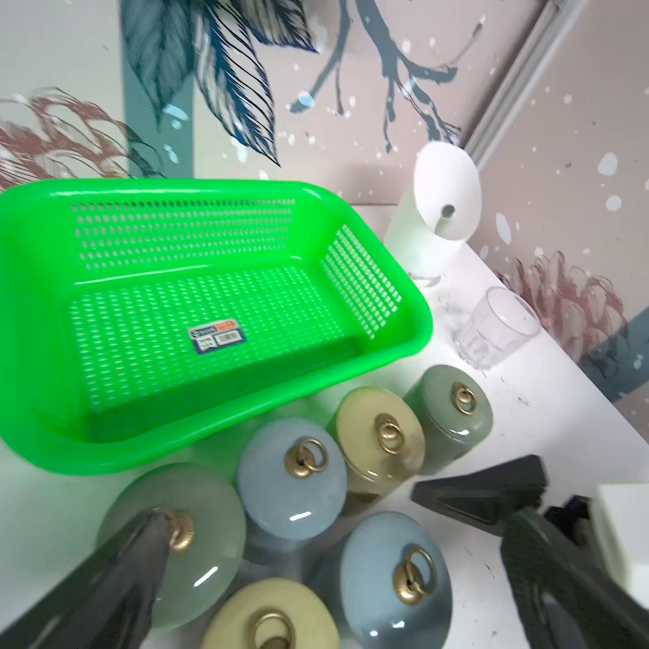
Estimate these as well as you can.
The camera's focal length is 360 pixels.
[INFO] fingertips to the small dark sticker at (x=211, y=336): 33.4 centimeters
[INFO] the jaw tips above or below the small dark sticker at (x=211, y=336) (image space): Below
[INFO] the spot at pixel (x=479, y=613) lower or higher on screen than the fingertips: Lower
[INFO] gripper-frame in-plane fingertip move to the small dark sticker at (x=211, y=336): Left: 13.7 centimeters, down: 11.0 centimeters
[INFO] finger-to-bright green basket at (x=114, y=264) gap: 39.5 centimeters
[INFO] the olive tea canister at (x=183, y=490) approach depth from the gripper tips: 8.9 centimeters
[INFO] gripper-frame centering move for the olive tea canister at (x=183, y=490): Left: 9.2 centimeters, down: 9.7 centimeters
